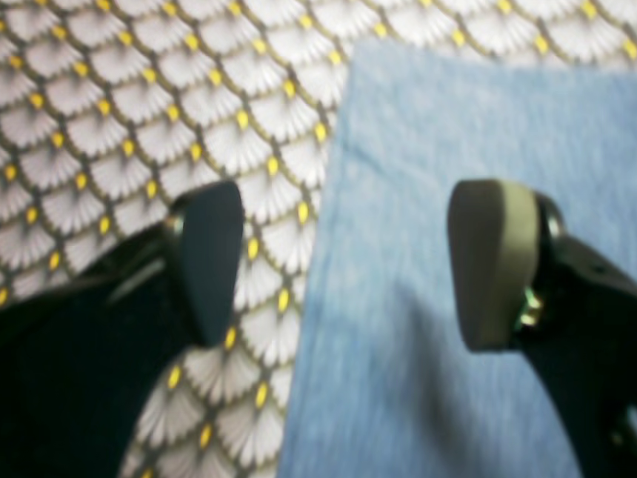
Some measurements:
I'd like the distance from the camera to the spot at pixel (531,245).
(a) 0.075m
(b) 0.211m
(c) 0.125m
a
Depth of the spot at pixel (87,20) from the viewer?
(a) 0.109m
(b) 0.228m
b
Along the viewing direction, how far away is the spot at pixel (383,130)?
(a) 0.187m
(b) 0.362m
a
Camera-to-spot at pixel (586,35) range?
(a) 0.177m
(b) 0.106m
a
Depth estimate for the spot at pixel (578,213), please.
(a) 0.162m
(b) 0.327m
a
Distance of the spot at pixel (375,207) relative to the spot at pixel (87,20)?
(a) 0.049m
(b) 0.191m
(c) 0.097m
b
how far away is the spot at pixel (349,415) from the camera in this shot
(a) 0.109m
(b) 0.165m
b
